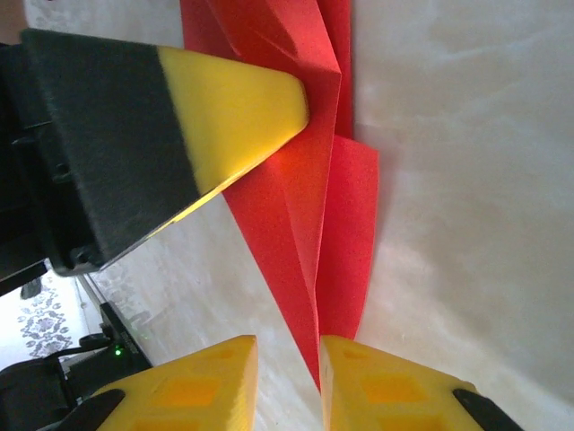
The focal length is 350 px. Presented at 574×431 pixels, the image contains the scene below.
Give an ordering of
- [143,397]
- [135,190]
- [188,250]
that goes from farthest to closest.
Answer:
[188,250], [135,190], [143,397]

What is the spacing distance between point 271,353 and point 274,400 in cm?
3.2

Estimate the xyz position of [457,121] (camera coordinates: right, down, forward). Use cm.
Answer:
(4.0, -2.3, 8.2)

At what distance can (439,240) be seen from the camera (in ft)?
0.306

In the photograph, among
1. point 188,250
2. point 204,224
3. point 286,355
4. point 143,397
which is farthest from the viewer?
point 188,250

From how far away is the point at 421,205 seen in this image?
0.094 metres

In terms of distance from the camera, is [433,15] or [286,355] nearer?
[433,15]

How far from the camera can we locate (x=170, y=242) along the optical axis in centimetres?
24.1

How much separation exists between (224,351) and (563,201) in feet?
0.258

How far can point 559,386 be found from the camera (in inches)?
3.18

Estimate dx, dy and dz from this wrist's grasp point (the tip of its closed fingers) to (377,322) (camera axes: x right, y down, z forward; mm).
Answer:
(29, -1, 25)

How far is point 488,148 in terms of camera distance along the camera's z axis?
0.258 ft

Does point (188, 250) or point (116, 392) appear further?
point (188, 250)

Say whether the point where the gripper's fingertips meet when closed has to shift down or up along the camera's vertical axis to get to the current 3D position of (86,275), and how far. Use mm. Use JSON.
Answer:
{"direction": "down", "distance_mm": 55}

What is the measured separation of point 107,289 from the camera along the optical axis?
0.458 metres

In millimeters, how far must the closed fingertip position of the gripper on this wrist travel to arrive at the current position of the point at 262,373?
111

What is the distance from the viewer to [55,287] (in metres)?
0.641

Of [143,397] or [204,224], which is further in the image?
[204,224]

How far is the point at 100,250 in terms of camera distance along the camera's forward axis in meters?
0.091

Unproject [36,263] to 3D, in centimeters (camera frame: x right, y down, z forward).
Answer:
(-7.6, 1.3, 10.6)

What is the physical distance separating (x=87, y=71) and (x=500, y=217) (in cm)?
10.1

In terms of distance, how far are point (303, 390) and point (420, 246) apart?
0.103m

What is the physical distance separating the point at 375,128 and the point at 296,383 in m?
0.127

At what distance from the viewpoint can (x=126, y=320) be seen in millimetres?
419

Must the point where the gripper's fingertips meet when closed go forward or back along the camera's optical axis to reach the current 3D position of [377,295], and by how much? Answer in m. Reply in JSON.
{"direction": "forward", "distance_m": 0.022}

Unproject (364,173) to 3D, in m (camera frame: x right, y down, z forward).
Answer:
(0.023, -0.013, 0.103)

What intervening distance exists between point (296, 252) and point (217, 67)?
7.2 centimetres
